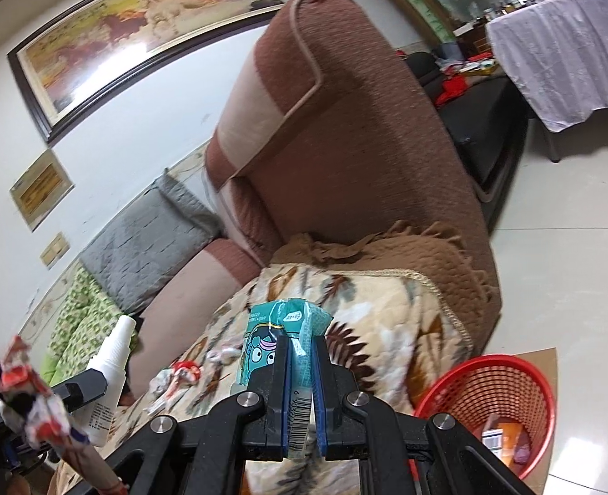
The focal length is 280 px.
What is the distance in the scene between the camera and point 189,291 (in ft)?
3.161

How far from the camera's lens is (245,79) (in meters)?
0.561

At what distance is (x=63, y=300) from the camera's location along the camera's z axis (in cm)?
91.5

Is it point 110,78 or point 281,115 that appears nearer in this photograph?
point 281,115

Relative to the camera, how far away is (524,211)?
2.992 feet

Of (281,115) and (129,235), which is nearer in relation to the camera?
(281,115)

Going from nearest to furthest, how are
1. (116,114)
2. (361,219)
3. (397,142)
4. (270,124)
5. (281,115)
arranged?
1. (397,142)
2. (281,115)
3. (270,124)
4. (361,219)
5. (116,114)

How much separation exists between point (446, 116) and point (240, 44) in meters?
1.257

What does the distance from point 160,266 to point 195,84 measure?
3.262 feet

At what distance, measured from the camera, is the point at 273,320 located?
0.133 m

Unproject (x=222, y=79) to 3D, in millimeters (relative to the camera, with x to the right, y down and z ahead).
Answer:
(-443, -953, 1314)

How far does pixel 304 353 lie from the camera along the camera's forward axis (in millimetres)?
114

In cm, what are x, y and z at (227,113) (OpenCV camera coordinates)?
(-22.4, -40.2, 74.3)

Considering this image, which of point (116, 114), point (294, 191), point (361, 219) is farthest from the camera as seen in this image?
point (116, 114)

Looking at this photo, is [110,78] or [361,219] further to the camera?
[110,78]

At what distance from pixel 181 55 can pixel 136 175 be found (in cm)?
76.0

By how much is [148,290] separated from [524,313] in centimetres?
129.6

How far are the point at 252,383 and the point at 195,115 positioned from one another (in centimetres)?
147.8

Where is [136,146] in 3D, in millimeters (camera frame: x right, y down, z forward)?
(-800, -506, 1117)

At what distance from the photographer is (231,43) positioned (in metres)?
1.334

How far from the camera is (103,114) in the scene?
1022mm

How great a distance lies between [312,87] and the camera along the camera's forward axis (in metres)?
0.426

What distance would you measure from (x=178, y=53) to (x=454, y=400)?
1848 millimetres
